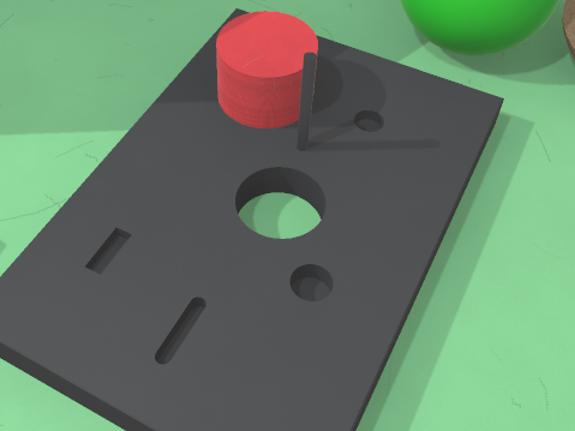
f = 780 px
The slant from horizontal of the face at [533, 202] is 0 deg.
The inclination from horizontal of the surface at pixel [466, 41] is 71 deg.
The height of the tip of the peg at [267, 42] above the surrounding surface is 1 inch.
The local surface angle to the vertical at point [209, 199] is 90 deg.
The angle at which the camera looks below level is 53 deg.
